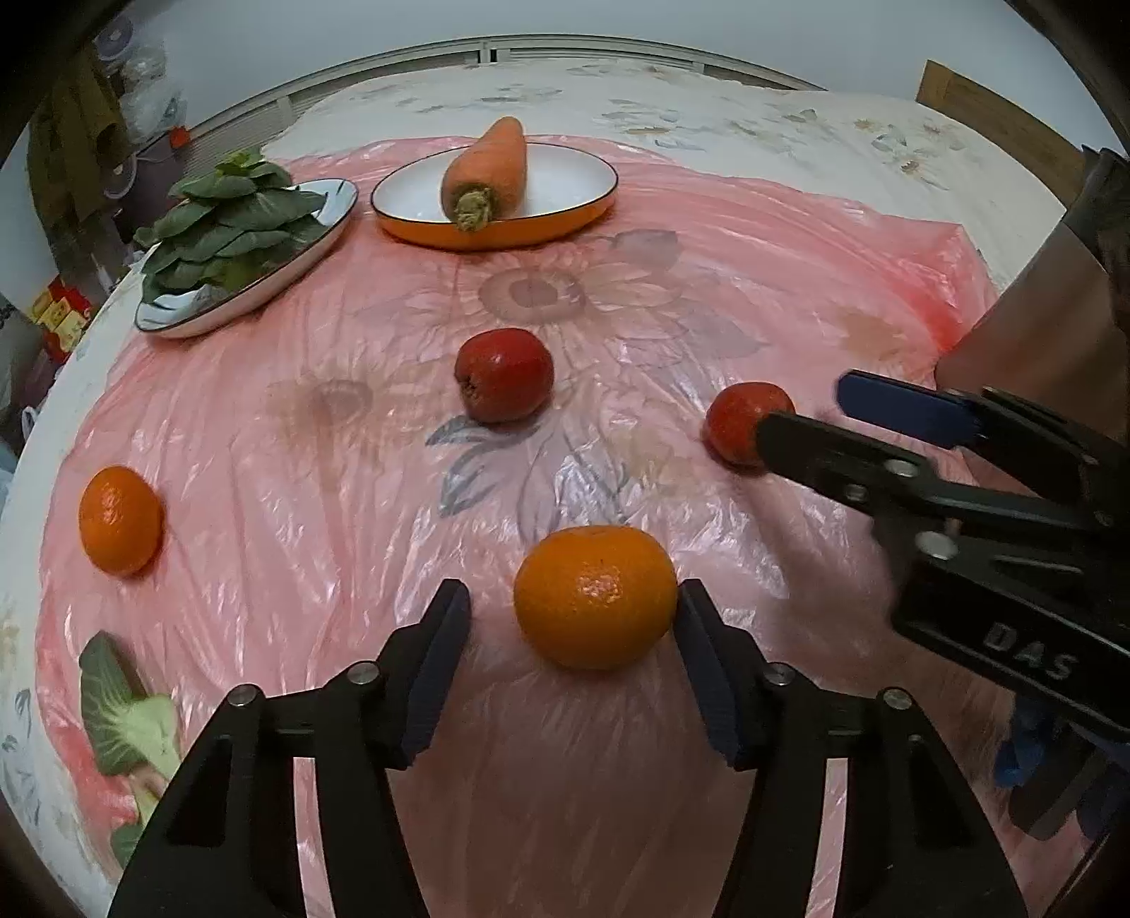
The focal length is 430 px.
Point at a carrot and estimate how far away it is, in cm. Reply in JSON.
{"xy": [484, 180], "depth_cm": 19.0}
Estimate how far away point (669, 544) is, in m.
0.135
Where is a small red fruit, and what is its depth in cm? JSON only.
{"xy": [503, 371], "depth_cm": 14.0}
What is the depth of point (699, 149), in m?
0.341
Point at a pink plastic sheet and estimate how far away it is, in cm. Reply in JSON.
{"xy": [311, 454], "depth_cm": 14.2}
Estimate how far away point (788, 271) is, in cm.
22.1
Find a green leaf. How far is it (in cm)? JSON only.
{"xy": [268, 208], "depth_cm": 17.5}
